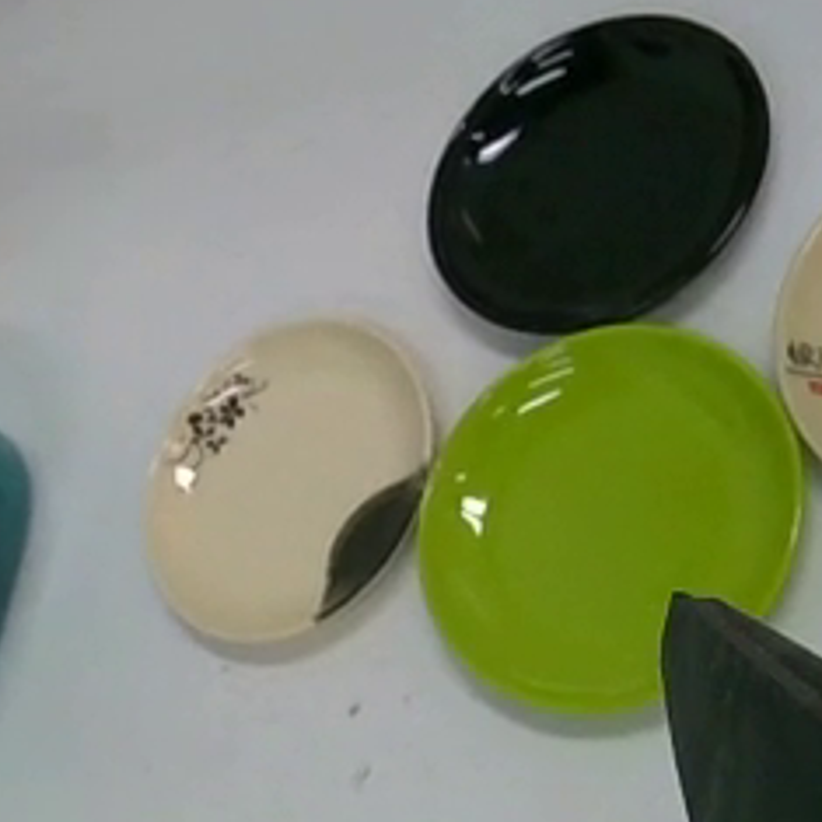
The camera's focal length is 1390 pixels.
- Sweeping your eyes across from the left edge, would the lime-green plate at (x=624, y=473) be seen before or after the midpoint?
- after
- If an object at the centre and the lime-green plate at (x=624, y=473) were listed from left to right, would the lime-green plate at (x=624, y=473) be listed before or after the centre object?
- after
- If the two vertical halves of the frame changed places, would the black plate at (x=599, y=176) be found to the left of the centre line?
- yes
